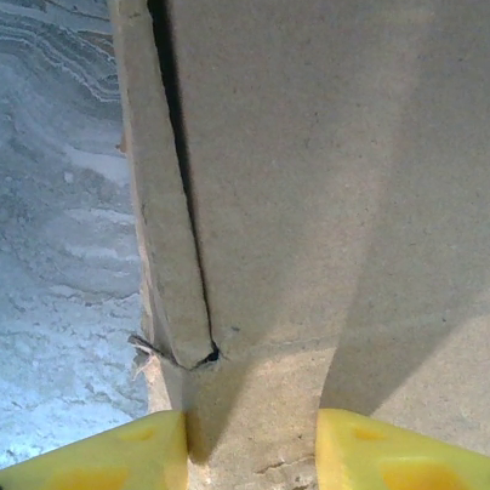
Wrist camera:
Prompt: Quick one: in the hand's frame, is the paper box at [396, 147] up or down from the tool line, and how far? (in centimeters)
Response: up by 5.3cm

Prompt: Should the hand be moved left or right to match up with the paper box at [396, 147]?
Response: right

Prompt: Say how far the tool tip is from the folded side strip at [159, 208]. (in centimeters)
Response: 4.8cm

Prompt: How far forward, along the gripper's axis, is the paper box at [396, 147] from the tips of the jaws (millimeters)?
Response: 14mm

